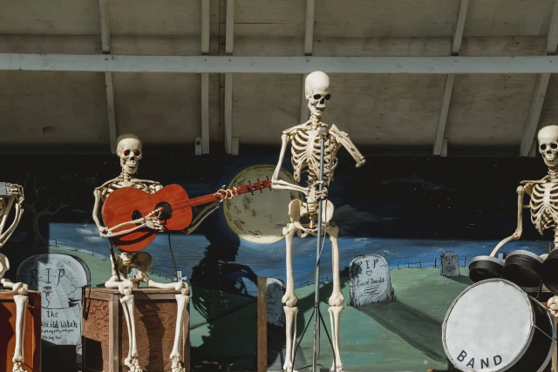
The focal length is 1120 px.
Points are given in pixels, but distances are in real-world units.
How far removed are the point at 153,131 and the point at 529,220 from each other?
11.9ft

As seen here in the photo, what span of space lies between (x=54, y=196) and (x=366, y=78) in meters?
3.08

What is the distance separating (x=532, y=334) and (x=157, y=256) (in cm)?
364

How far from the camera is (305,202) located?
32.5 feet

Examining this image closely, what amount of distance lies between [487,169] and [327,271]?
1806 millimetres

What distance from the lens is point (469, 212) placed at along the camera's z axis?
1051cm

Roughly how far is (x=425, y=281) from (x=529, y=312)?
6.51 feet

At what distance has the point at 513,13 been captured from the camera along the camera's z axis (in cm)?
946

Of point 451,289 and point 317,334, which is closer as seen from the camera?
point 317,334

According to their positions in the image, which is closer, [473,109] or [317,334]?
[317,334]

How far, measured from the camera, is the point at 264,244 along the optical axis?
10376 millimetres

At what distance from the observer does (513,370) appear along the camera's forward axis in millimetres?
8543

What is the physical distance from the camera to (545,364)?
857cm

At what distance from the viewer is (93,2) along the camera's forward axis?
9205 mm

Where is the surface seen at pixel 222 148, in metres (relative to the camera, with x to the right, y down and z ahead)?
(-0.53, -0.35, 10.50)

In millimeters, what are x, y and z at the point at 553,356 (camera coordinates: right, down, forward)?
(2210, 1378, 9002)

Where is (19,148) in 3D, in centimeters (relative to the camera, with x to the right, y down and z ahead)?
(-241, -35, 1036)

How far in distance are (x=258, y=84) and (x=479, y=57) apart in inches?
76.9

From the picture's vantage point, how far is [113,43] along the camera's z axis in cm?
957

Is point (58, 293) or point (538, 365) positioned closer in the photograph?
point (538, 365)

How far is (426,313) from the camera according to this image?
10.4 meters
